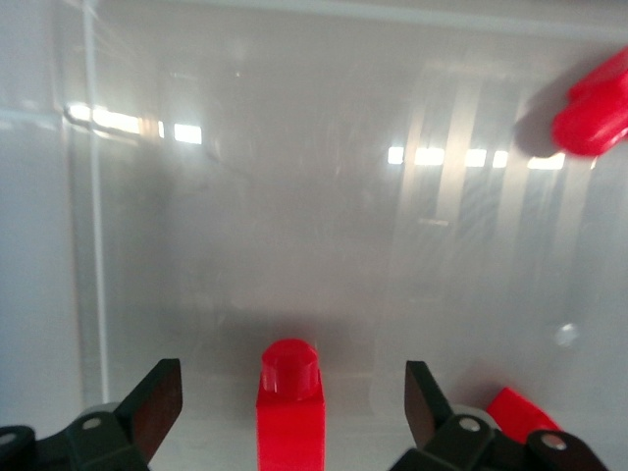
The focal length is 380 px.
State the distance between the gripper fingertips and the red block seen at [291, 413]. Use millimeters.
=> roughly 15 millimeters
